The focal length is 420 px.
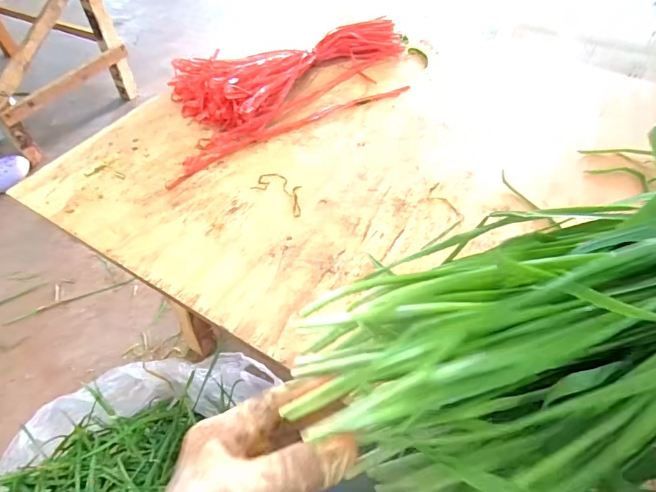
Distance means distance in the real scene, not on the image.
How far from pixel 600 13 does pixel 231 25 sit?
146.0 centimetres

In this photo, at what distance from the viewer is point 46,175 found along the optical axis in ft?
1.581

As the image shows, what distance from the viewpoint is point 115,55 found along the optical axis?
1.356 metres

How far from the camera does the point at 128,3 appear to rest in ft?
6.750

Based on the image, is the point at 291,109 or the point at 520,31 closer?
the point at 291,109

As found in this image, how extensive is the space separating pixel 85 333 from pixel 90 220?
590 mm

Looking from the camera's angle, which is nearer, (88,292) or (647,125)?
(647,125)

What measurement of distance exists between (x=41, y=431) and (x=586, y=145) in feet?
2.870

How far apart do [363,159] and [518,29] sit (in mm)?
828

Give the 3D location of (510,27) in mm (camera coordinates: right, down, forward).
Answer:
(453, -542, 1060)

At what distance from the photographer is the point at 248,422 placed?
205 mm

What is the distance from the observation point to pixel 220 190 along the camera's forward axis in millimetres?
470

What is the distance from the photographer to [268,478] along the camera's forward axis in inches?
6.89

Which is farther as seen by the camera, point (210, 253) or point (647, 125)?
point (647, 125)

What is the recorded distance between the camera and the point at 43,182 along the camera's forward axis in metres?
0.476

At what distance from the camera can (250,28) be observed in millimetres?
1846

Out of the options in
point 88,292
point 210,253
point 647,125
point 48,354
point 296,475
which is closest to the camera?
point 296,475

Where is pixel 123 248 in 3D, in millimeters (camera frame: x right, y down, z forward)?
(-203, 3, 418)

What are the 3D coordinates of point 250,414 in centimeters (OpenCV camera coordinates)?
(-3.8, 8.3, 20.8)

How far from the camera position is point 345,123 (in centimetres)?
54.4

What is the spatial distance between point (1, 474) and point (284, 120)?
26.35 inches

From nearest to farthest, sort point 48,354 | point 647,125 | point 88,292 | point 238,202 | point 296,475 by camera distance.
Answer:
point 296,475, point 238,202, point 647,125, point 48,354, point 88,292

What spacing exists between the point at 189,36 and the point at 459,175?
175.3 cm
